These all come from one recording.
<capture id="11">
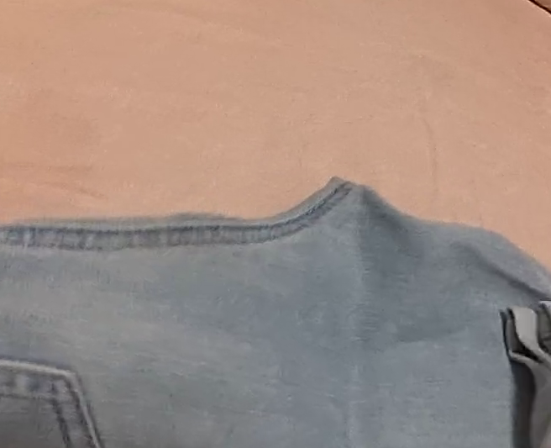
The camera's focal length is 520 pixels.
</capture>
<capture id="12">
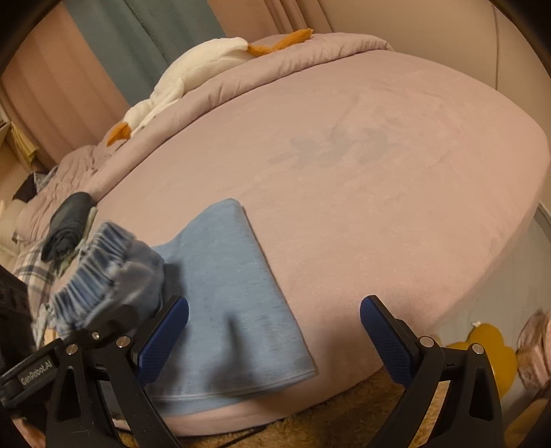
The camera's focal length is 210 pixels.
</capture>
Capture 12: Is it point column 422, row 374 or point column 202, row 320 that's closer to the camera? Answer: point column 422, row 374
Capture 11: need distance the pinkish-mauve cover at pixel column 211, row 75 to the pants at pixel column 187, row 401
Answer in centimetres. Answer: ~16.3 cm
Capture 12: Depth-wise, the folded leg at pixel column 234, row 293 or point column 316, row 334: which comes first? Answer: point column 316, row 334
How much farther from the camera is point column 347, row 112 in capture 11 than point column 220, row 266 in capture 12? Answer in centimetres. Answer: 7.6 cm
